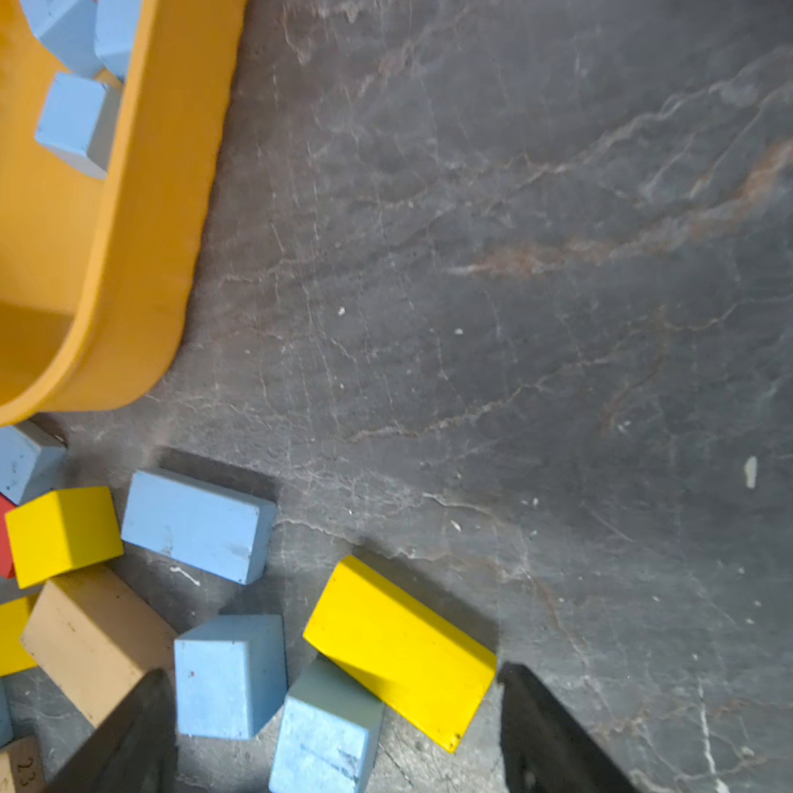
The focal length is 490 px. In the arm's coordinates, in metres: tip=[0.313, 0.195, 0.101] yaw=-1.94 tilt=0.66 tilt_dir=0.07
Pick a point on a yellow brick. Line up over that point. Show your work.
Yellow brick: at (396, 650)
Going straight down, the gripper lands at: (411, 596)
Error right in the picture ≈ -0.005 m
Error up in the picture ≈ -0.016 m
Picture right, in the arm's axes = (cos(yaw), sin(yaw)) = (cos(-1.94), sin(-1.94)) = (-0.361, -0.933)
Picture up, in the arm's axes = (-sin(yaw), cos(yaw)) = (0.933, -0.361)
Move = error right × picture right + error up × picture up = -0.005 × (-0.361, -0.933) + (-0.016) × (0.933, -0.361) = (-0.013, 0.010) m
Goal = tip + move = (0.313, 0.195) + (-0.013, 0.010) = (0.300, 0.205) m
Distance to move = √((-0.013)² + 0.010²) = 0.016 m
Already lined up (within 0.02 m)? 0.016 < 0.02, so yes
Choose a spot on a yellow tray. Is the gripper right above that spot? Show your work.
Yellow tray: at (142, 238)
Going straight down, the gripper lands at: (411, 596)
Error right in the picture ≈ -0.085 m
Error up in the picture ≈ 0.115 m
Picture right, in the arm's axes = (cos(yaw), sin(yaw)) = (cos(-1.94), sin(-1.94)) = (-0.361, -0.933)
Picture up, in the arm's axes = (-sin(yaw), cos(yaw)) = (0.933, -0.361)
Move = error right × picture right + error up × picture up = -0.085 × (-0.361, -0.933) + 0.115 × (0.933, -0.361) = (0.138, 0.038) m
Goal = tip + move = (0.313, 0.195) + (0.138, 0.038) = (0.451, 0.233) m
Distance to move = √(0.138² + 0.038²) = 0.143 m
Lined up (within 0.02 m)? 0.143 ≥ 0.02, so no
